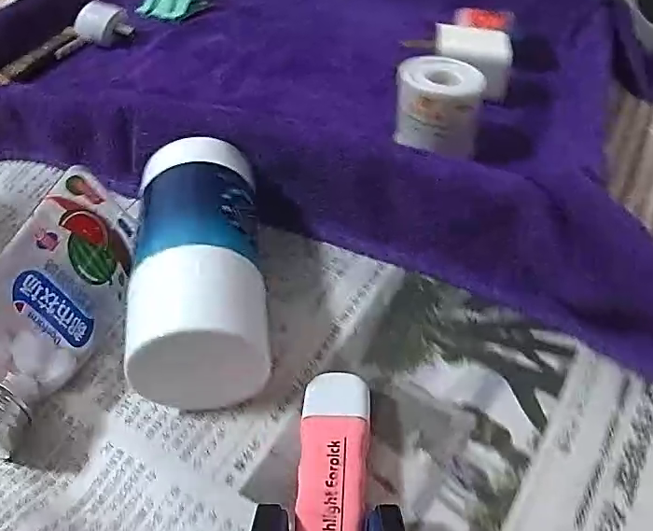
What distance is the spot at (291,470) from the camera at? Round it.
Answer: around 5 inches
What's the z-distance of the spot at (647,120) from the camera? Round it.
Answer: around 9 inches
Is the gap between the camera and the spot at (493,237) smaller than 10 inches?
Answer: yes
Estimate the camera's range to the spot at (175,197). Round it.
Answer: around 6 inches
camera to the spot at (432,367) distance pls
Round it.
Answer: around 6 inches
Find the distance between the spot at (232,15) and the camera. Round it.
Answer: around 12 inches
